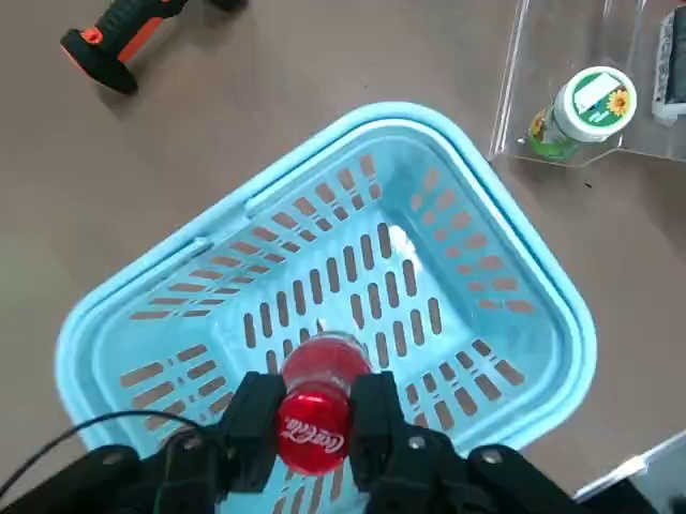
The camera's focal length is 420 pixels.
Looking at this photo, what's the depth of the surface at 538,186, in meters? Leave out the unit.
0.426
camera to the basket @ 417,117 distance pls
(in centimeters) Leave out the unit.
26.1
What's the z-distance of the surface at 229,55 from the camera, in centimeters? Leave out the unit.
46.5
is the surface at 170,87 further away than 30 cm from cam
yes
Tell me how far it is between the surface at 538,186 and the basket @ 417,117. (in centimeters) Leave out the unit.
22.6
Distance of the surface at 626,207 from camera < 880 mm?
yes
